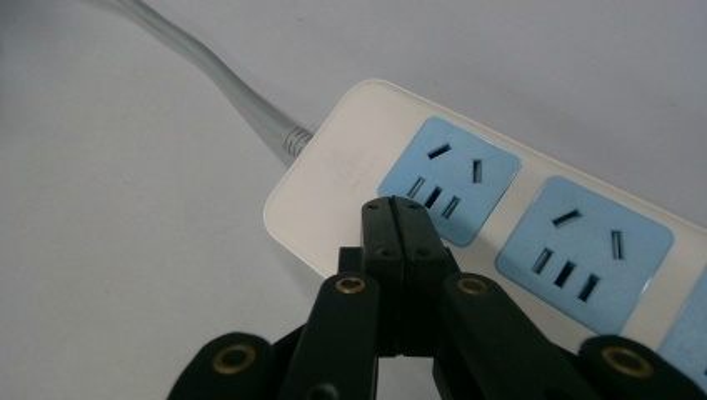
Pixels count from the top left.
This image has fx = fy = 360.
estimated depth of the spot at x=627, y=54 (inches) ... 5.5
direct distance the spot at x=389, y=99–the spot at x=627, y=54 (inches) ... 3.8
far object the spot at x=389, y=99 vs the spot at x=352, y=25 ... spot at x=352, y=25
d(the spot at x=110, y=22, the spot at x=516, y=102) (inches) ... 10.1
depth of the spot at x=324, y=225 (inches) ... 4.7
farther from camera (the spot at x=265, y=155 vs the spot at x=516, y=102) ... spot at x=265, y=155
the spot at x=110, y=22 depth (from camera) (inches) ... 9.3
